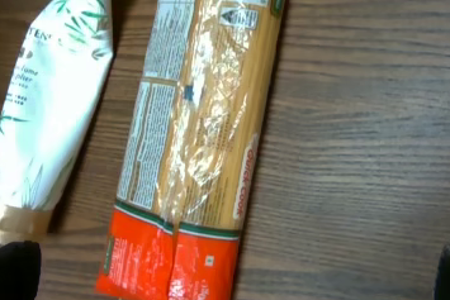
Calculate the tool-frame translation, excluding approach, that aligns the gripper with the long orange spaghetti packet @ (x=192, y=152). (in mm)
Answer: Left 25 millimeters and down 48 millimeters
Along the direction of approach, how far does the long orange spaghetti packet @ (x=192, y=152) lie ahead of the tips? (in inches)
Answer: 5.3 inches
